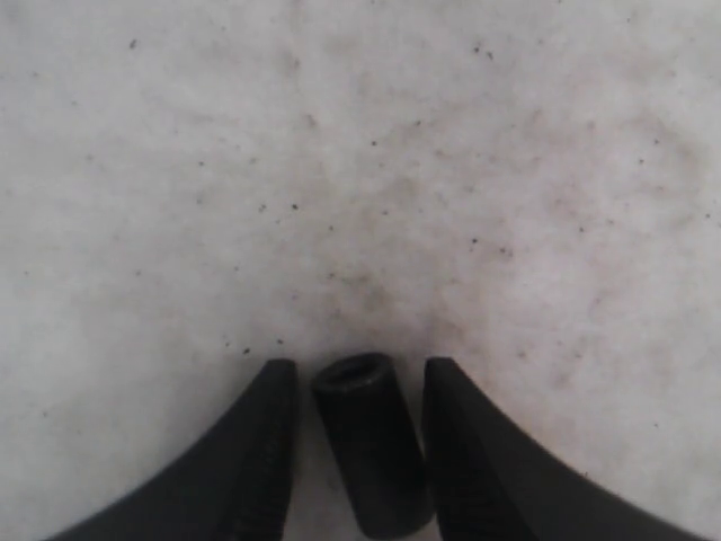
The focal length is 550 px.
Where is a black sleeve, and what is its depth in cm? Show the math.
Pixel: (372, 452)
Edges: (335, 460), (415, 434)
Size in the image = √((415 − 335)² + (460 − 434)²) = 84 px
True size ≈ 1.7 cm
Depth = focal length × true size ÷ size in the image = 550 × 1.7 ÷ 84 = 11.1 cm
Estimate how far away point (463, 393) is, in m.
0.098
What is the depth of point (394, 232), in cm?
12.0
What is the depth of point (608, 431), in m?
0.133
